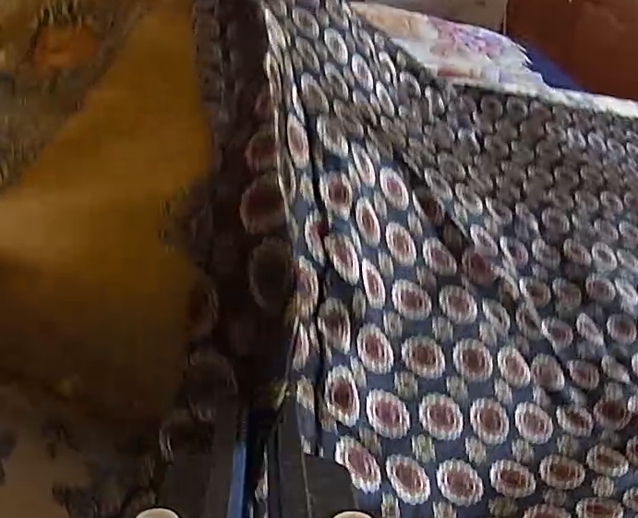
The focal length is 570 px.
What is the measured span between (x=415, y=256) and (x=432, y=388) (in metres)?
0.055

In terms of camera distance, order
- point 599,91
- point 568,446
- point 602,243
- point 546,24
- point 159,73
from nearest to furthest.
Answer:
point 568,446 → point 159,73 → point 602,243 → point 599,91 → point 546,24

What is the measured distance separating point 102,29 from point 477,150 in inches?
8.11

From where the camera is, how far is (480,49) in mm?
1319

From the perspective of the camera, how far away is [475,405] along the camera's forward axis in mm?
183

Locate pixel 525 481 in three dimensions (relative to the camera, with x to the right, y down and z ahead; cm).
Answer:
(6.8, 7.1, 16.7)

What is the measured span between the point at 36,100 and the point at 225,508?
17.8 cm

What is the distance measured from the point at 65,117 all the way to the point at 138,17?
0.084 m

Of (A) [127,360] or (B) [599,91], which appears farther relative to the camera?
(B) [599,91]

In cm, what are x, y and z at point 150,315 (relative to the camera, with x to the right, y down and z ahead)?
(-3.9, 1.3, 12.9)

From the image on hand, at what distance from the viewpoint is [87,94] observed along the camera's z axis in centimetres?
19.5

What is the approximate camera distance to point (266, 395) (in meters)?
0.116

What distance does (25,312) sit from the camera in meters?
0.121

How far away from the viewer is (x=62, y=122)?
18.0cm

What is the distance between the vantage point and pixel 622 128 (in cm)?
38.2

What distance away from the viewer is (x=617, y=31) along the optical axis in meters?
1.563

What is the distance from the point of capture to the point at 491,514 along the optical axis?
156mm

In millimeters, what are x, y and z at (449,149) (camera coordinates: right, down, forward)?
(69, -58, 293)

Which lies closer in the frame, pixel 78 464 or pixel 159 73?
pixel 78 464

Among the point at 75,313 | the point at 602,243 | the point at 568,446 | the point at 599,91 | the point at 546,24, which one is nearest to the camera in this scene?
the point at 75,313

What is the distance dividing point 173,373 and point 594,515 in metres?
0.138

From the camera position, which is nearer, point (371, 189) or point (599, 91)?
point (371, 189)

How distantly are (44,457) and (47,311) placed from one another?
57 mm
